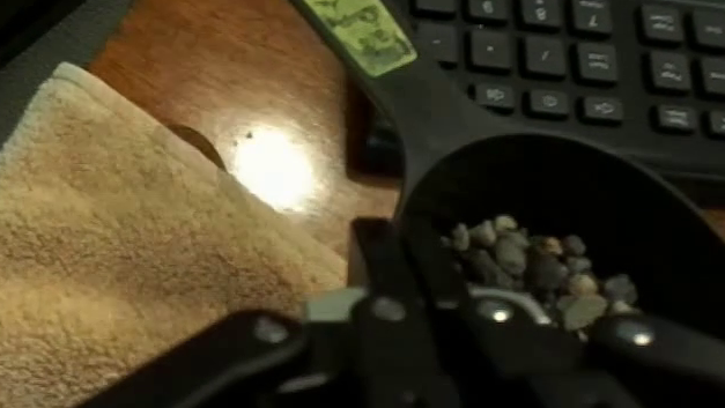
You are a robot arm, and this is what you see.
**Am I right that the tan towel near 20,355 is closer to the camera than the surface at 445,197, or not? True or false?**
False

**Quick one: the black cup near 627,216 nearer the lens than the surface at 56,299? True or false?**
True

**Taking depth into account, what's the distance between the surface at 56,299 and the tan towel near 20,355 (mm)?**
~19 millimetres

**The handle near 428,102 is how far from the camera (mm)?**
~182 millimetres

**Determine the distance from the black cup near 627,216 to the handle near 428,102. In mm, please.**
~50 millimetres

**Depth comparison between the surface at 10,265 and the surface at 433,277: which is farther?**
The surface at 10,265

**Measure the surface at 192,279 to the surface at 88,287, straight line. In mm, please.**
~32 millimetres

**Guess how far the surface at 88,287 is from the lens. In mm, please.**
~251 millimetres

